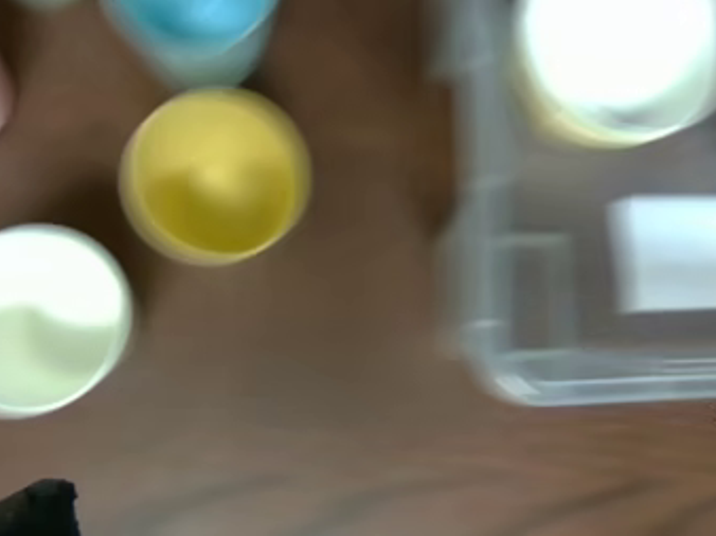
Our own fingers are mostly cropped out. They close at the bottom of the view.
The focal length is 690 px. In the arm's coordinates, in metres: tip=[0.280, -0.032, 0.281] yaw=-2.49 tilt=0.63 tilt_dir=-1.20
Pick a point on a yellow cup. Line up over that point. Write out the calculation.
Yellow cup: at (215, 179)
Going straight down, the gripper lands at: (289, 404)
Error right in the image ≈ -0.045 m
Error up in the image ≈ 0.122 m
Image right, in the arm's axes = (cos(yaw), sin(yaw)) = (cos(-2.49), sin(-2.49)) = (-0.795, -0.606)
Image up, in the arm's axes = (-sin(yaw), cos(yaw)) = (0.606, -0.795)
Move = error right × image right + error up × image up = -0.045 × (-0.795, -0.606) + 0.122 × (0.606, -0.795) = (0.110, -0.070) m
Target = tip + move = (0.280, -0.032) + (0.110, -0.070) = (0.390, -0.102) m
Length of the move = √(0.110² + (-0.070)²) = 0.130 m
Lined up before moving (within 0.02 m)? 0.130 ≥ 0.02, so no
